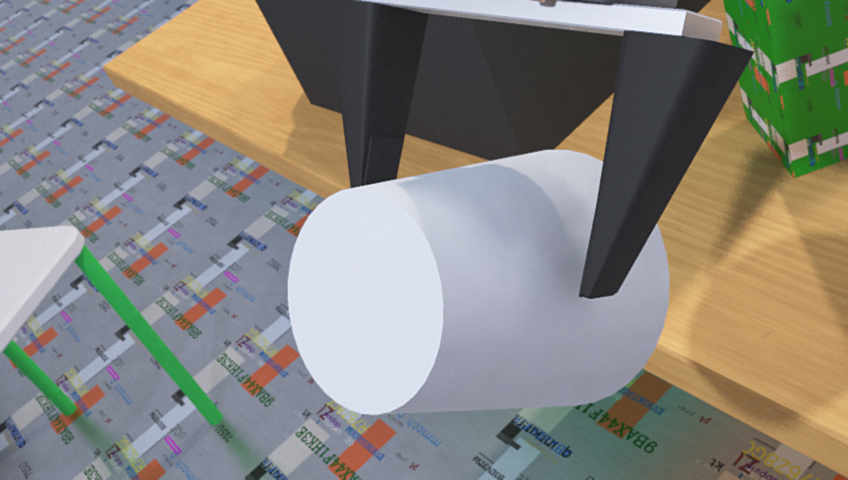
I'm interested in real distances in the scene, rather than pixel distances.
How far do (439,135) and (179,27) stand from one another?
1.701 feet

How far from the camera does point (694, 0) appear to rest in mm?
654

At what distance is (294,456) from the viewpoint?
1522 mm

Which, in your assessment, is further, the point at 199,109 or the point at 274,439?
the point at 274,439

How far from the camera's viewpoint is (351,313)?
0.754 ft

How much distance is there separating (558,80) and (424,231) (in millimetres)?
398

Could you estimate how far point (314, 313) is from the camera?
0.240 metres

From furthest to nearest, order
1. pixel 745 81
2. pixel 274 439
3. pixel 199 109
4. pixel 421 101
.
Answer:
pixel 274 439
pixel 199 109
pixel 421 101
pixel 745 81

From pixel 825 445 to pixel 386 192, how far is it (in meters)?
0.268

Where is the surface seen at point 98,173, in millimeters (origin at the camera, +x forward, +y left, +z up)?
(2620, 929, 190)

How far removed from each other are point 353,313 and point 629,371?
8.7 centimetres

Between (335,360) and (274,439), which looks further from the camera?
(274,439)

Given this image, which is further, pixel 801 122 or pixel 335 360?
pixel 801 122

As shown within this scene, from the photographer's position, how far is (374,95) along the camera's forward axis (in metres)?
0.270

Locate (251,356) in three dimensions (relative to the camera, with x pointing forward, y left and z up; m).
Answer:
(1.757, 0.330, -0.223)

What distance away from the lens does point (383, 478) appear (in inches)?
55.84

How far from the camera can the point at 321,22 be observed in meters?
0.664

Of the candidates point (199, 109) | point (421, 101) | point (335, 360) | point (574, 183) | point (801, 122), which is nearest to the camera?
point (335, 360)

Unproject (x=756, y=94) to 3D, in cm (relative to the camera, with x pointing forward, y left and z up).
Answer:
(51.1, -18.5, 8.1)

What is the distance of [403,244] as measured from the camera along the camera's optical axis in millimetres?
216

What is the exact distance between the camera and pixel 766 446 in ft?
3.996

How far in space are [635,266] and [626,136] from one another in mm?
54

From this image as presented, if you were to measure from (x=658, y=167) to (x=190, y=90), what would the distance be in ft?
2.486
